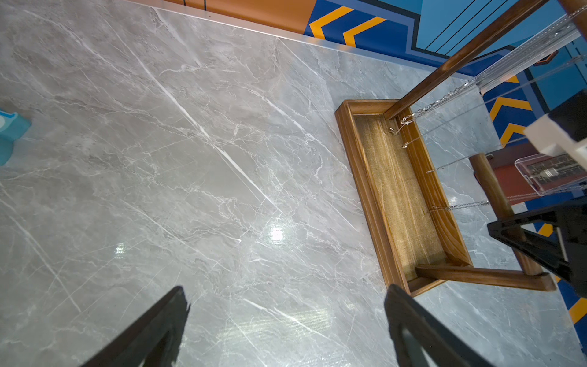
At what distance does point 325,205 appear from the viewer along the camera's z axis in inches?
12.73

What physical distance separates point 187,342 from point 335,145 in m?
0.327

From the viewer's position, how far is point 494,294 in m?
0.378

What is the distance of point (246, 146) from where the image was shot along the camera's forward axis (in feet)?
1.022

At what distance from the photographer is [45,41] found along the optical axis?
268 mm

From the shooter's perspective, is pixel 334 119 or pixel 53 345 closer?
pixel 53 345

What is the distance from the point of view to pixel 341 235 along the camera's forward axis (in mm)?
318

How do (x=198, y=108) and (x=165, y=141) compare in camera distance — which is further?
(x=198, y=108)

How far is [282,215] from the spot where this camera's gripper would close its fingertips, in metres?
0.203

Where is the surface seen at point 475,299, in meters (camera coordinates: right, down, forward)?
(0.334, 0.198, 0.362)

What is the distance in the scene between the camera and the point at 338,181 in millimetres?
344

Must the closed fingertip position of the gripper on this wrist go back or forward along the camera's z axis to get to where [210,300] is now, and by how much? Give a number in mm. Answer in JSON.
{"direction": "forward", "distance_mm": 147}

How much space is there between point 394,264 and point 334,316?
11.3 centimetres

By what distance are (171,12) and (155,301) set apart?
0.405 m

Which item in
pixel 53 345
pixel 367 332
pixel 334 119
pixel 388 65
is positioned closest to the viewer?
pixel 53 345

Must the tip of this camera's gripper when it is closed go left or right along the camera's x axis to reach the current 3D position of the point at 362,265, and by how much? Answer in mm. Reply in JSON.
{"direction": "right", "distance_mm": 115}

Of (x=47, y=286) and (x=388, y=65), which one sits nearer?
(x=47, y=286)

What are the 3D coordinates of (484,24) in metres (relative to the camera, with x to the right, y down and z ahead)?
(0.459, -0.336, 0.474)

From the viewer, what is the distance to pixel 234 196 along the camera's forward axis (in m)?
0.285

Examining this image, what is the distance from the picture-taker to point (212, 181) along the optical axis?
0.282 meters

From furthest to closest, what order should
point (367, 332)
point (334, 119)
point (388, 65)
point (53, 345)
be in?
point (388, 65), point (334, 119), point (367, 332), point (53, 345)

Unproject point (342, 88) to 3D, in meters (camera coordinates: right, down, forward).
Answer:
(0.111, -0.173, 0.412)

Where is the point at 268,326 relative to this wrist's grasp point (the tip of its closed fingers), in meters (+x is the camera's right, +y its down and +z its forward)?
(-0.022, 0.118, 0.158)

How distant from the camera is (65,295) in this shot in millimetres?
206

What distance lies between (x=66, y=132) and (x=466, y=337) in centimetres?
63.8

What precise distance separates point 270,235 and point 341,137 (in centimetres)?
20.8

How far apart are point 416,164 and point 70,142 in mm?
534
